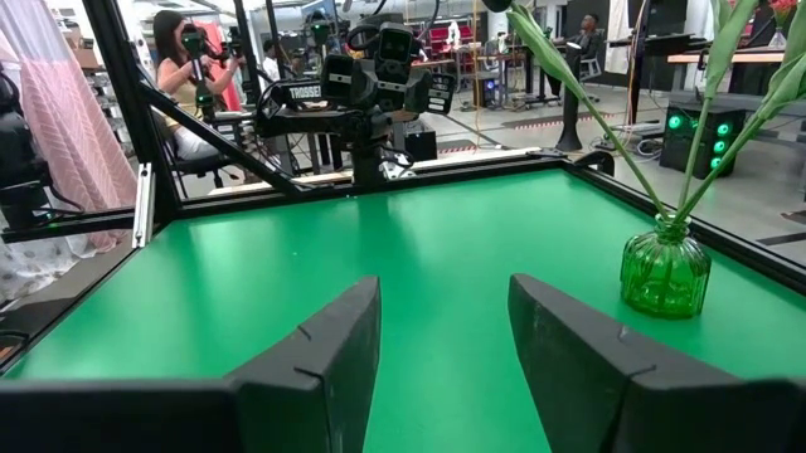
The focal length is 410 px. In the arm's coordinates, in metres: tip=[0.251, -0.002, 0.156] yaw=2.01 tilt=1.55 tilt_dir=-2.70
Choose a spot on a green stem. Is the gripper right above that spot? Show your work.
Green stem: pixel (757, 121)
Where the gripper would land: below the picture
Gap right in the picture ≈ 0.246 m
Gap up in the picture ≈ 0.205 m
Picture right, in the arm's axes = (cos(yaw), sin(yaw)) = (cos(2.01), sin(2.01)) = (-0.425, 0.905)
Picture up, in the arm's axes = (-sin(yaw), cos(yaw)) = (-0.905, -0.425)
Move = gap right × picture right + gap up × picture up = 0.246 × (-0.425, 0.905) + 0.205 × (-0.905, -0.425) = (-0.290, 0.136) m
New position = tip + move = (0.251, -0.002) + (-0.290, 0.136) = (-0.039, 0.134) m
Distance to move = √((-0.290)² + 0.136²) = 0.320 m
Lined up (within 0.02 m)? 0.320 ≥ 0.02, so no
